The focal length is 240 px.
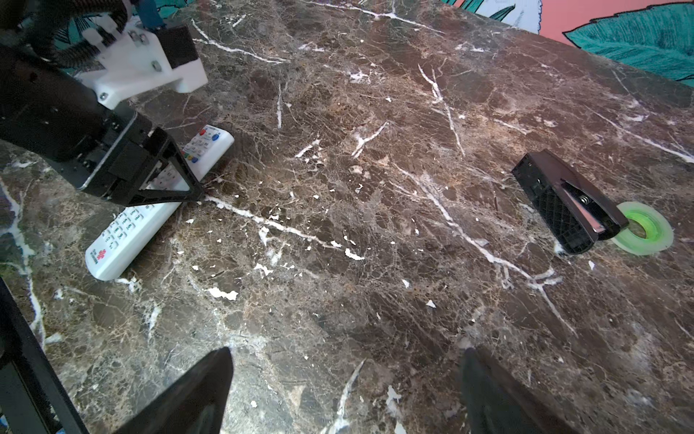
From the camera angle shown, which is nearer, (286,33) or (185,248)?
(185,248)

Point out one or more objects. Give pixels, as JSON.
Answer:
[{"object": "green tape roll", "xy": [648, 226]}]

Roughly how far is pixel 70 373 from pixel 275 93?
369 millimetres

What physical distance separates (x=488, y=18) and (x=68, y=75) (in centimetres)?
55.5

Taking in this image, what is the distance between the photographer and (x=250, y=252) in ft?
0.851

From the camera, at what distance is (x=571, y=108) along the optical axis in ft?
1.064

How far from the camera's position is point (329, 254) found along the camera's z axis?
0.255 metres

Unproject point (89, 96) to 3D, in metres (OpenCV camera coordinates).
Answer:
(-0.184, -0.088, 0.177)

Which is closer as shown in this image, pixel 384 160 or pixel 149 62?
pixel 149 62

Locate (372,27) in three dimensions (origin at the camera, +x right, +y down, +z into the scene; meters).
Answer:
(0.048, -0.318, 0.419)

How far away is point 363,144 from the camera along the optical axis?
0.313 metres

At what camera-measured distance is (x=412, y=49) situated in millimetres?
389

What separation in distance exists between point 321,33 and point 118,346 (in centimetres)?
48.7

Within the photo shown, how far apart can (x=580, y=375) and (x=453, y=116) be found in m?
0.286

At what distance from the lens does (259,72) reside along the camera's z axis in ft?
1.254

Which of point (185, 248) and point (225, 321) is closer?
point (225, 321)

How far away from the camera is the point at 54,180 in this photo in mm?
311

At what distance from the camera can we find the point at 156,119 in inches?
13.76
